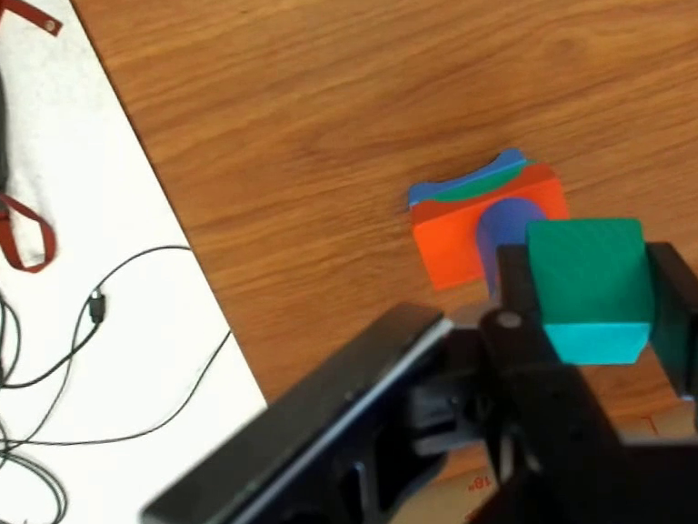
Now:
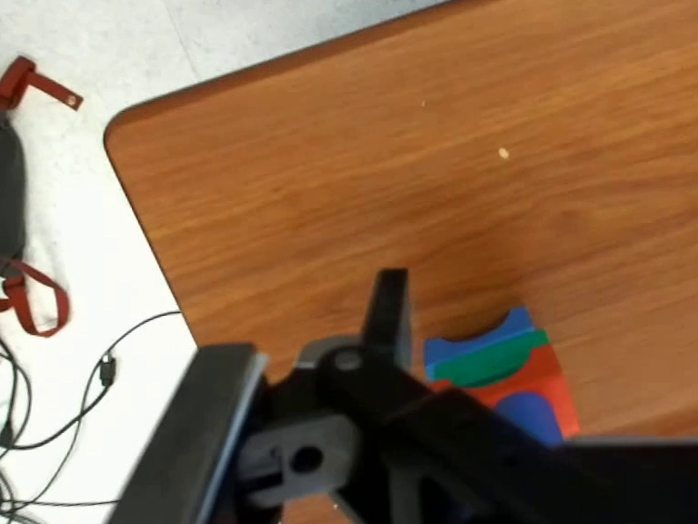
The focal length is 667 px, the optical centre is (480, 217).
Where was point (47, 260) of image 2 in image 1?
[31, 194]
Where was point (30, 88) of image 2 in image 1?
[7, 13]
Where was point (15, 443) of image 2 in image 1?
[6, 382]
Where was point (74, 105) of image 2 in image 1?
[53, 30]
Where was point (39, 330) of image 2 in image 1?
[26, 266]
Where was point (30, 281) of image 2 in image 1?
[15, 215]
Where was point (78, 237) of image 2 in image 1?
[63, 170]
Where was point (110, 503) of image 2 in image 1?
[109, 441]
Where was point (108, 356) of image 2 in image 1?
[97, 292]
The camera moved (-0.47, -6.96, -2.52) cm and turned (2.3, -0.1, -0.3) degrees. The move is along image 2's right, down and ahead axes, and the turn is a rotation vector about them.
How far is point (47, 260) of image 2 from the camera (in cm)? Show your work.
Match in image 1: (31, 194)
Lens distortion: small
Without the rotation = (31, 194) rotated by (-2.3, 0.1, 0.3) degrees = (33, 218)
Parallax in y = 218 - 260 = -42 px
Pixels from centre = 218 - 217 = 1 px
Depth = (focal length * move down - pixels from centre * move ahead) / parallax = (667 * (-6.96) - 1 * (-2.52)) / (-42) = (-4642.32 - (-2.52)) / (-42) = -4639.8 / (-42) = 110.5 cm
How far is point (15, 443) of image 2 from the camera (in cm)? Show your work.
Match in image 1: (6, 382)
Lens distortion: small
Without the rotation = (6, 382) rotated by (-2.3, 0.1, 0.3) degrees = (2, 408)
Parallax in y = 408 - 443 = -35 px
Pixels from centre = 408 - 217 = 191 px
Depth = (focal length * move down - pixels from centre * move ahead) / parallax = (667 * (-6.96) - 191 * (-2.52)) / (-35) = (-4642.32 - (-481.32)) / (-35) = -4161 / (-35) = 118.9 cm
